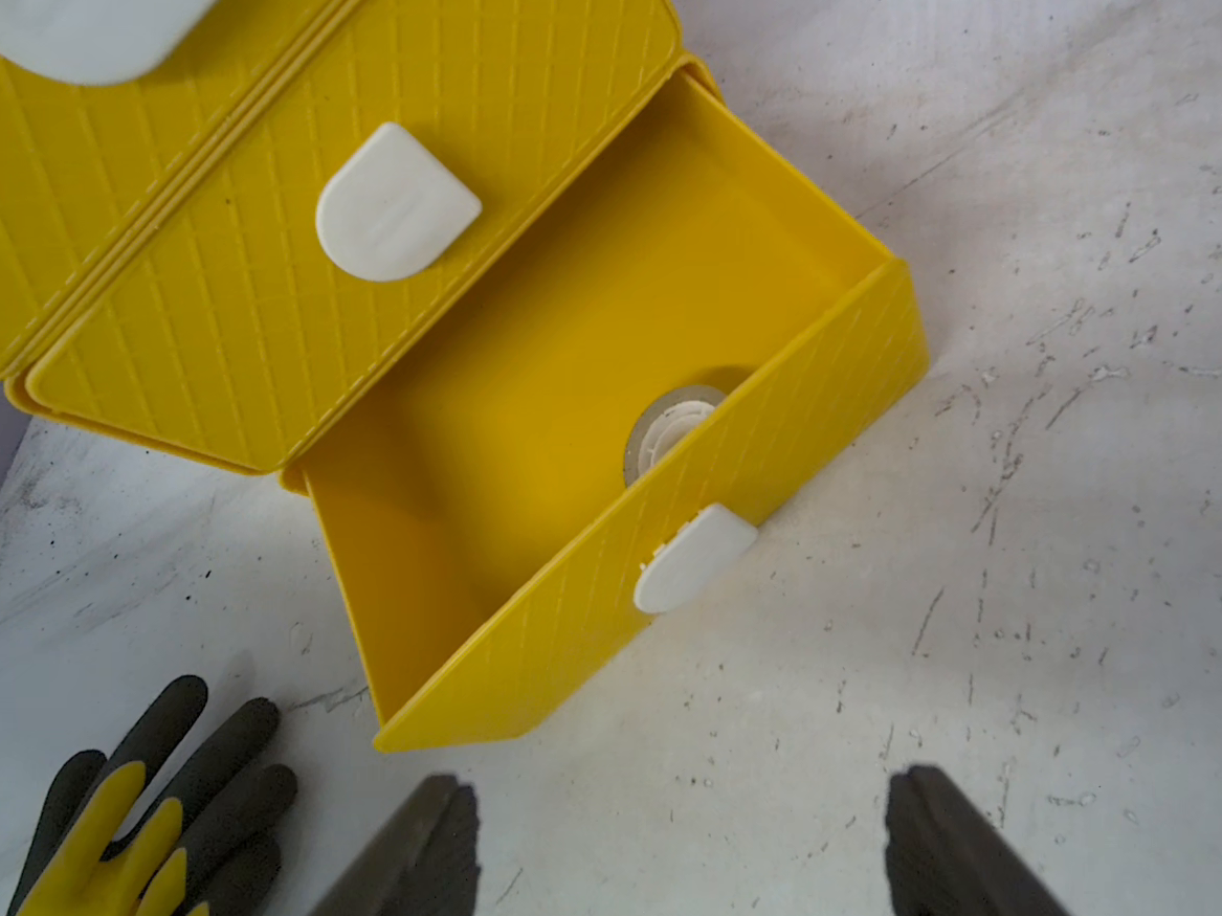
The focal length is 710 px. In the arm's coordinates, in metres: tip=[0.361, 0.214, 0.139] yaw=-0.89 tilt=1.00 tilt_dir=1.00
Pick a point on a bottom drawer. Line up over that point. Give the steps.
Bottom drawer: at (689, 274)
Spot straight below the gripper: (874, 796)
Offset right in the image ≈ -0.048 m
Offset up in the image ≈ 0.168 m
Image right, in the arm's axes = (cos(yaw), sin(yaw)) = (cos(-0.89), sin(-0.89)) = (0.629, -0.777)
Image up, in the arm's axes = (-sin(yaw), cos(yaw)) = (0.777, 0.629)
Move = offset right × image right + offset up × image up = -0.048 × (0.629, -0.777) + 0.168 × (0.777, 0.629) = (0.100, 0.143) m
Goal = tip + move = (0.361, 0.214) + (0.100, 0.143) = (0.461, 0.357) m
Distance to move = √(0.100² + 0.143²) = 0.174 m
Lined up before the move (within 0.02 m)? 0.174 ≥ 0.02, so no
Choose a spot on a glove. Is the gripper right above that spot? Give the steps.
Glove: at (186, 876)
Spot straight below the gripper: (874, 796)
Offset right in the image ≈ -0.245 m
Offset up in the image ≈ -0.028 m
Image right, in the arm's axes = (cos(yaw), sin(yaw)) = (cos(-0.89), sin(-0.89)) = (0.629, -0.777)
Image up, in the arm's axes = (-sin(yaw), cos(yaw)) = (0.777, 0.629)
Move = offset right × image right + offset up × image up = -0.245 × (0.629, -0.777) + (-0.028) × (0.777, 0.629) = (-0.176, 0.173) m
Goal = tip + move = (0.361, 0.214) + (-0.176, 0.173) = (0.185, 0.387) m
Distance to move = √((-0.176)² + 0.173²) = 0.247 m
Lined up (within 0.02 m)? 0.247 ≥ 0.02, so no
